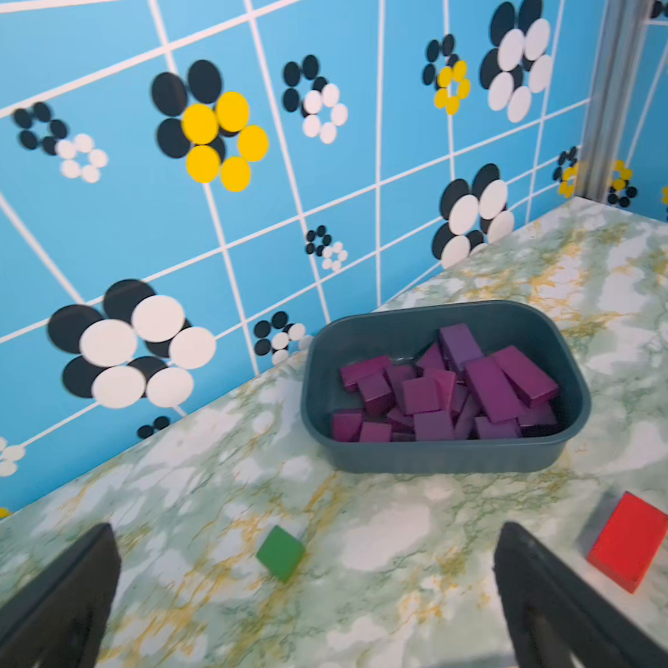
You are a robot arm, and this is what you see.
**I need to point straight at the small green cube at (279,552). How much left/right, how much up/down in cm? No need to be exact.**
left by 2; down by 22

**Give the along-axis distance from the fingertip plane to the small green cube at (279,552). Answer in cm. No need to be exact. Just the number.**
15

